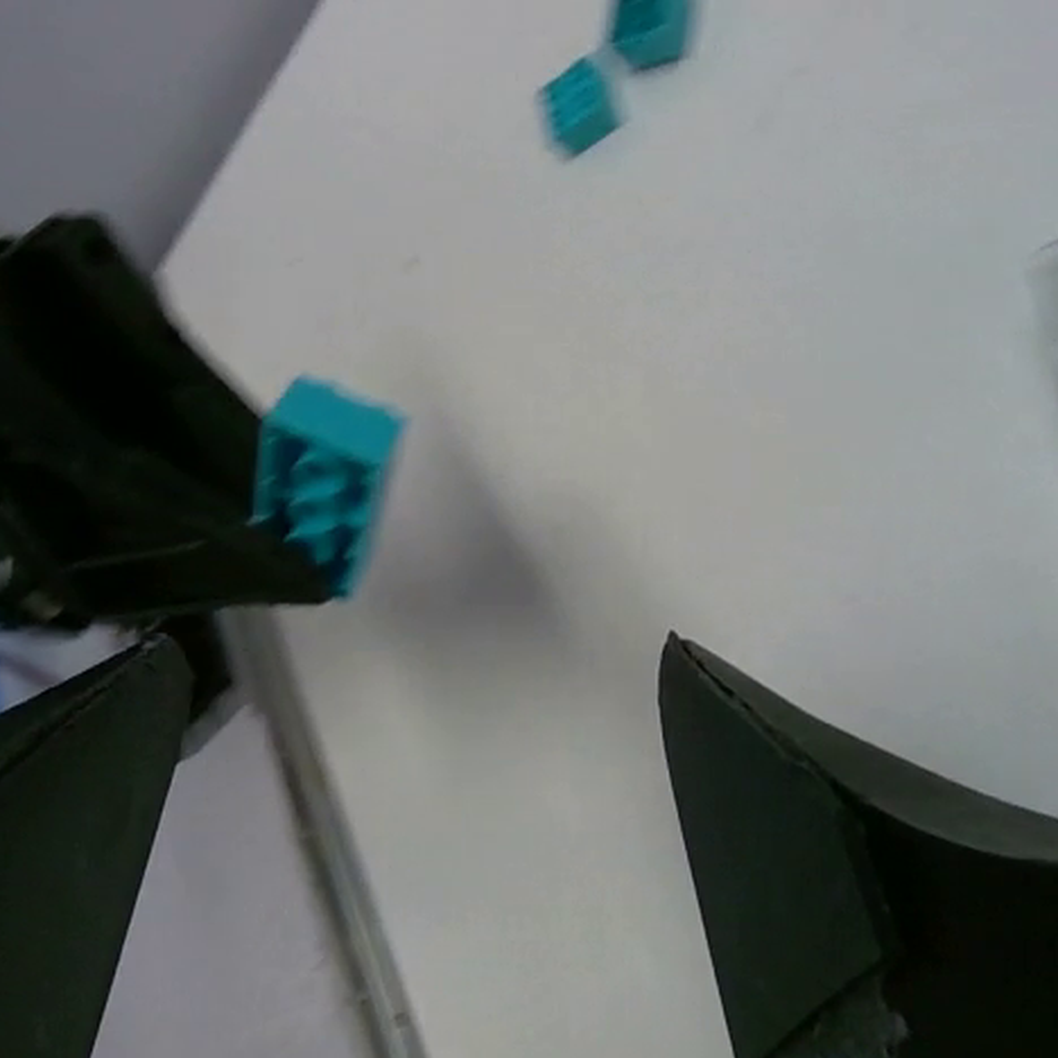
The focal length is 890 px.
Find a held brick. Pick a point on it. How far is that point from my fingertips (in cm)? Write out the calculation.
Where the fingertips would meet: at (424, 654), depth: about 14.9 cm
Held brick: at (326, 482), depth: about 23.3 cm
Ahead = object depth - fingertip depth = 23.3 - 14.9 = 8.4 cm
Right of the fingertips: about -2.9 cm
Down from the fingertips: about -3.6 cm
Total distance = sqrt(ahead^2 + right^2 + down^2) = sqrt(8.4^2 + (-2.9)^2 + (-3.6)^2) = 9.6 cm
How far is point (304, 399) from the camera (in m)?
0.228
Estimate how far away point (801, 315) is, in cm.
34.9
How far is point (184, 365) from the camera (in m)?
0.268
